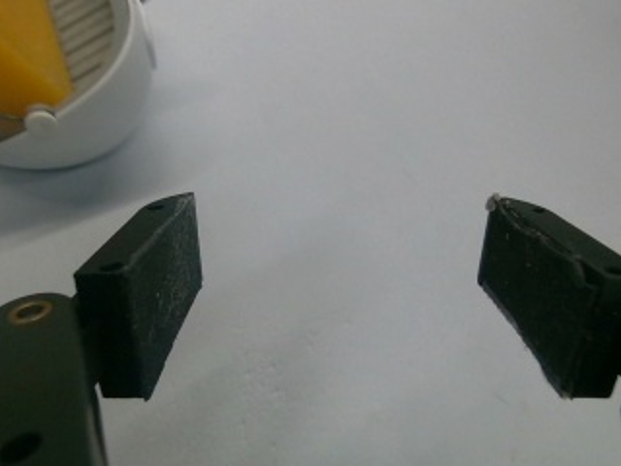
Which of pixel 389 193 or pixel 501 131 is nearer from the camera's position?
pixel 389 193

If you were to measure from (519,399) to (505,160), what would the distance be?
0.471ft

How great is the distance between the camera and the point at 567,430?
0.173 meters

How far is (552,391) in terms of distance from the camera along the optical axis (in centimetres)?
18.1

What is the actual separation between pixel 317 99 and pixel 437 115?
3.08 inches

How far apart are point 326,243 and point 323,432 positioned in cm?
8.0

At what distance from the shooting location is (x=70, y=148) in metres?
0.161

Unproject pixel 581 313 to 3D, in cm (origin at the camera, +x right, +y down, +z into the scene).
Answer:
(4.8, 1.4, 7.4)

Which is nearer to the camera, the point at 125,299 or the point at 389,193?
the point at 125,299

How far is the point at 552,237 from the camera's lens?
0.275ft

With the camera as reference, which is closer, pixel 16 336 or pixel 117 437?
pixel 16 336

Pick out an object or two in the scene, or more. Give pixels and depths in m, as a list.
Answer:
- bowl (86, 107): 0.147 m

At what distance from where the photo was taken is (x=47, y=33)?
16.9 cm

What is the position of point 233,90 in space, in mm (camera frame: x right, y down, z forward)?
(-43, -80, 235)

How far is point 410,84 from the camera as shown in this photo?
0.902 feet

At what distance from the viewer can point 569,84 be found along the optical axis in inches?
12.40

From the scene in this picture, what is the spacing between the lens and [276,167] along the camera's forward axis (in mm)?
212

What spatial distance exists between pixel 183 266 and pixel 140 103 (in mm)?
95
